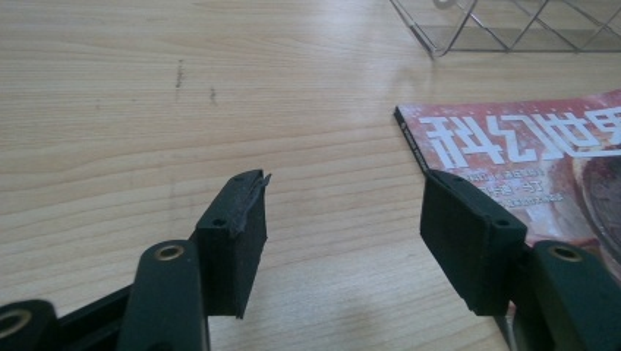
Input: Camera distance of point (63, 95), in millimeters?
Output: 181
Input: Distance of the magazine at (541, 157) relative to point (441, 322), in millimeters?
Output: 126
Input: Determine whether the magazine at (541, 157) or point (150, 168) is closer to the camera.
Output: point (150, 168)
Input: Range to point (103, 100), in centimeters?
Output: 18.3
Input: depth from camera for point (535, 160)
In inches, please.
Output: 7.4
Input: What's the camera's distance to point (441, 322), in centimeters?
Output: 13.3
